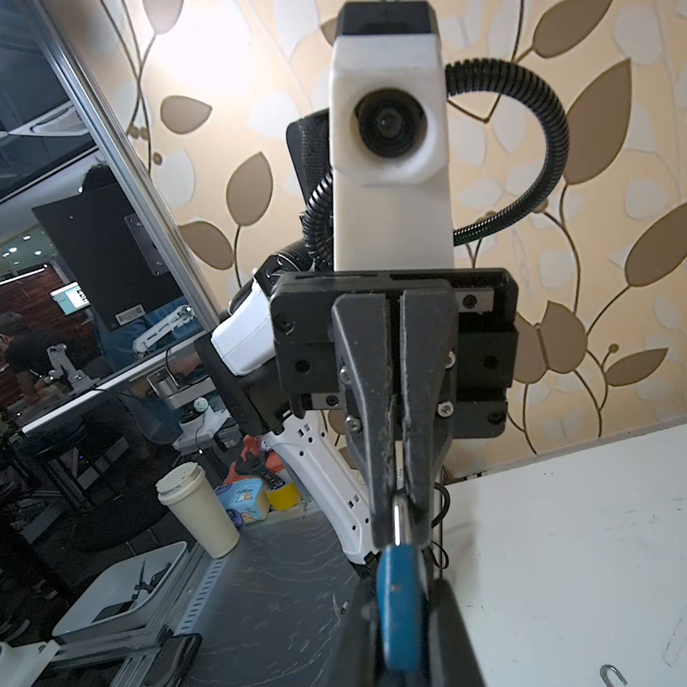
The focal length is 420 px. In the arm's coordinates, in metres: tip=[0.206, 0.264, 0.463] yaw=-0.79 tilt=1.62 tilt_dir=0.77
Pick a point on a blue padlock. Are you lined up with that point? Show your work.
Blue padlock: at (399, 607)
Spot straight below the gripper: (399, 605)
Error right in the image ≈ 0.004 m
Error up in the image ≈ -0.008 m
Image right, in the arm's axes = (cos(yaw), sin(yaw)) = (cos(-0.79), sin(-0.79)) = (0.704, -0.710)
Image up, in the arm's axes = (-sin(yaw), cos(yaw)) = (0.710, 0.704)
Move = error right * image right + error up * image up = 0.004 * (0.704, -0.710) + (-0.008) * (0.710, 0.704) = (-0.003, -0.008) m
Target = tip + move = (0.206, 0.264) + (-0.003, -0.008) = (0.203, 0.256) m
Length of the move = sqrt((-0.003)^2 + (-0.008)^2) = 0.009 m
Lined up (within 0.02 m)? 0.009 < 0.02, so yes
